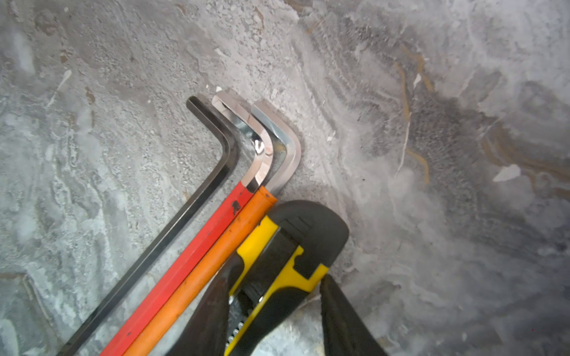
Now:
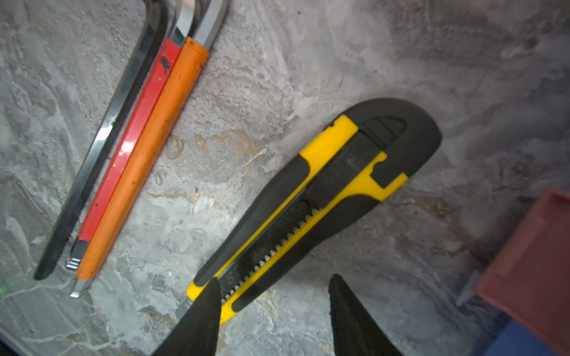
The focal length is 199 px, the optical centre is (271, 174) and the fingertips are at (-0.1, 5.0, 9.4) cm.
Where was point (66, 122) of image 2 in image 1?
[106, 228]
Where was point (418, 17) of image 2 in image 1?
[467, 207]
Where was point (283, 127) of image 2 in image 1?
[342, 278]
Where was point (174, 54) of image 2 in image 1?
[245, 199]
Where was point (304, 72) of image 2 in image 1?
[365, 231]
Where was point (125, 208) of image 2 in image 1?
[159, 339]
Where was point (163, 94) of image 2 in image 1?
[228, 232]
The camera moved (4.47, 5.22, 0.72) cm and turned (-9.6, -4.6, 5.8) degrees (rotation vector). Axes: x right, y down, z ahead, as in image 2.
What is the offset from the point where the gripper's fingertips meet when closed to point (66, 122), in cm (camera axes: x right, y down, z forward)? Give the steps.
Same point in image 1: (106, 228)
Lens distortion: small
With the camera's turn undone = (106, 228) rotated by (9.6, 4.6, -5.8) degrees = (140, 205)
Shift in y = 205 - 122 = 83 px
Pixels from centre = 205 - 174 = 31 px
Depth = (focal length × move down - pixels from centre × move ahead) / shift = (199 × 5.22 - 31 × 0.72) / 83 = (1038.78 - 22.32) / 83 = 1016.46 / 83 = 12.2 cm
Right of the camera ≈ -12.6 cm
Down from the camera ≈ -3.0 cm
Offset = (right, down, depth) - fingertips = (-12.6, -3.0, 12.2) - (-0.1, 5.0, 9.4) = (-12.5, -8.0, 2.8) cm
Between the fingers? no
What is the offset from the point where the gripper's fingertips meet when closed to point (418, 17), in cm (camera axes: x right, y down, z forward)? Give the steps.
Same point in image 1: (467, 207)
Lens distortion: small, but non-square pixels can throw off triangulation
Depth by eye ≈ 8.6 cm
Right of the camera ≈ 6.4 cm
Down from the camera ≈ -6.4 cm
Offset = (right, down, depth) - fingertips = (6.4, -6.4, 8.6) - (-0.1, 5.0, 9.4) = (6.5, -11.4, -0.8) cm
Between the fingers? no
